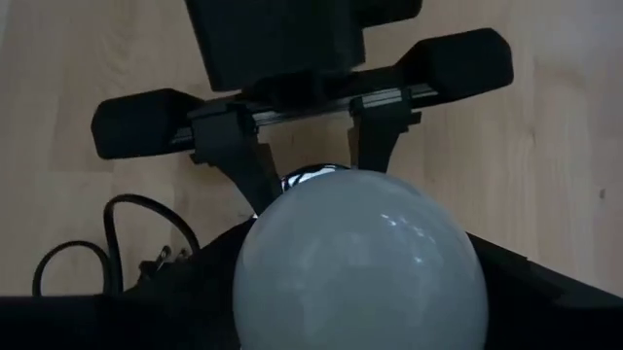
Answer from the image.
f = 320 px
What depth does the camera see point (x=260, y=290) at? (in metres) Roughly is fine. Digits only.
0.07
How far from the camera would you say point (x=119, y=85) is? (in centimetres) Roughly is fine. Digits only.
22
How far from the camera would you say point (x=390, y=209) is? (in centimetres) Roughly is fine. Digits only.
7
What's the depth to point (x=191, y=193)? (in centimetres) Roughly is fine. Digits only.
21
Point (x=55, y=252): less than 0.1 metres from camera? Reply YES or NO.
NO
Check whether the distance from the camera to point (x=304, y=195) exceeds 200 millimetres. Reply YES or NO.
NO
